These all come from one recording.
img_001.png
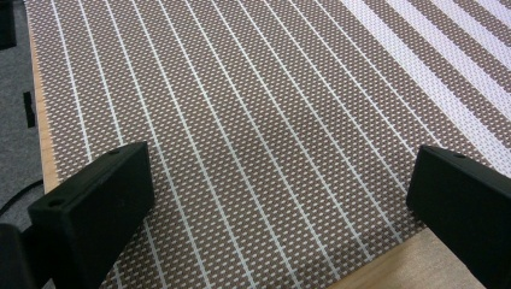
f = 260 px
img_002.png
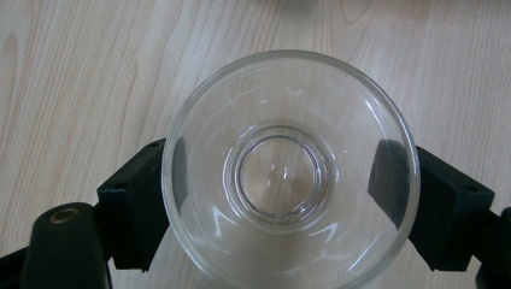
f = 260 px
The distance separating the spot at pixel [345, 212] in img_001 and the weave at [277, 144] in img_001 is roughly 3.5 cm.
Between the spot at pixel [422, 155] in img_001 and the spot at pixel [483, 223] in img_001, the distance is 2.3 cm.
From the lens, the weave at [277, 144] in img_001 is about 10.4 cm away.
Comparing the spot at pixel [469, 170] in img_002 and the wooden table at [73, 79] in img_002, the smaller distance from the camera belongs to the spot at pixel [469, 170] in img_002.
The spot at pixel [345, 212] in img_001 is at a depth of 9.3 cm.
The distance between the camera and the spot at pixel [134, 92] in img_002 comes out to 16.9 cm.
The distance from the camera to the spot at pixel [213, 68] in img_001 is 12.0 cm.
